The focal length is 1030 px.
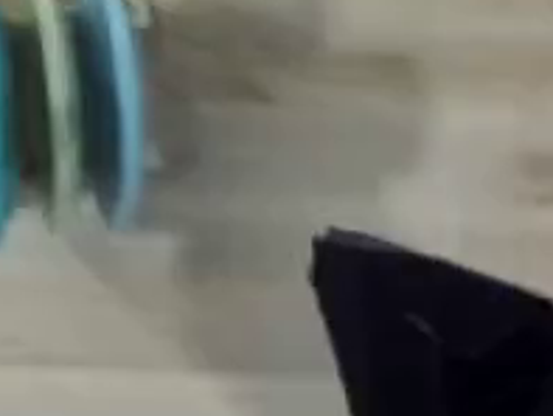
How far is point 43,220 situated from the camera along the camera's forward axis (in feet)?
1.584

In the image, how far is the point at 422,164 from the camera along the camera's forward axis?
514 millimetres

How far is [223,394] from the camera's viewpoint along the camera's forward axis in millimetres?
517

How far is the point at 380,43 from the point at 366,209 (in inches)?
3.12

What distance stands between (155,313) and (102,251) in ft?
0.133

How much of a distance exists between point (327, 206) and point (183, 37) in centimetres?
10.7

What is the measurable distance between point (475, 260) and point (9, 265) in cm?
22.7

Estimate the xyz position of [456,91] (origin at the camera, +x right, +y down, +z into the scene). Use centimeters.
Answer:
(8.2, -5.6, 51.1)

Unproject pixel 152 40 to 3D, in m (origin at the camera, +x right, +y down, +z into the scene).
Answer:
(-0.058, -0.078, 0.478)

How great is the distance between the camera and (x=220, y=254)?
503mm

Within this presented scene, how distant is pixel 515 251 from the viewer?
0.531 metres

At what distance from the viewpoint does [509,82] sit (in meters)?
0.515

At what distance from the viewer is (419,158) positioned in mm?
513

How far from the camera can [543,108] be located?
0.520 metres

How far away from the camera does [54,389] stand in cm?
50.0

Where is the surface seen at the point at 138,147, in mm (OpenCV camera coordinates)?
(-51, -23, 381)
